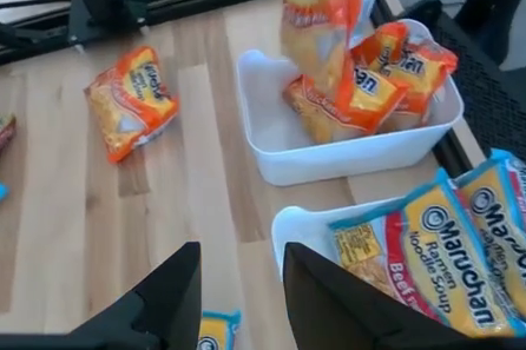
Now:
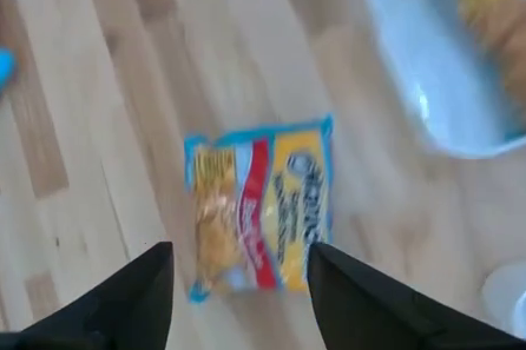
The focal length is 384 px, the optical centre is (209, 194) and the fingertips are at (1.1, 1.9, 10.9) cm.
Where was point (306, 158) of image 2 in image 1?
[211, 343]
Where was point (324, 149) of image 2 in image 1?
[228, 338]
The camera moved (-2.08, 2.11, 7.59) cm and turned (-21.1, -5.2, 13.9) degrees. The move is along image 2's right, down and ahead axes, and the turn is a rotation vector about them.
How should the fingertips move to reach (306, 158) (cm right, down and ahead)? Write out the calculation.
Match in image 1: (211, 343)
Lens distortion: small
With the camera's turn undone = (211, 343) rotated by (21.1, 5.2, -13.9) degrees = (262, 188)
Shift in x = 262 - 306 = -44 px
Pixels from centre = 262 - 209 = 53 px
Depth = (focal length · move right - pixels from centre · move ahead) / shift = (384 · (-2.08) - 53 · 7.59) / (-44) = (-798.72 - 402.27) / (-44) = -1200.99 / (-44) = 27.3 cm
Right of the camera = (x - centre x) · depth / focal length = (306 - 209) · 27.3 / 384 = 6.9 cm
Down from the camera = (y - centre y) · depth / focal length = (158 - 194) · 27.3 / 384 = -2.6 cm
From the fingertips = (right, down, depth) - fingertips = (6.9, -2.6, 27.3) - (1.1, 1.9, 10.9) = (5.8, -4.5, 16.4) cm
Between the fingers? no
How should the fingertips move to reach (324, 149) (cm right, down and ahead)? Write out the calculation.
Match in image 1: (228, 338)
Lens distortion: small
With the camera's turn undone = (228, 338) rotated by (21.1, 5.2, -13.9) degrees = (277, 180)
Shift in x = 277 - 324 = -47 px
Pixels from centre = 277 - 209 = 68 px
Depth = (focal length · move right - pixels from centre · move ahead) / shift = (384 · (-2.08) - 68 · 7.59) / (-47) = (-798.72 - 516.12) / (-47) = -1314.84 / (-47) = 28.0 cm
Right of the camera = (x - centre x) · depth / focal length = (324 - 209) · 28.0 / 384 = 8.4 cm
Down from the camera = (y - centre y) · depth / focal length = (149 - 194) · 28.0 / 384 = -3.3 cm
From the fingertips = (right, down, depth) - fingertips = (8.4, -3.3, 28.0) - (1.1, 1.9, 10.9) = (7.3, -5.2, 17.1) cm
Between the fingers? no
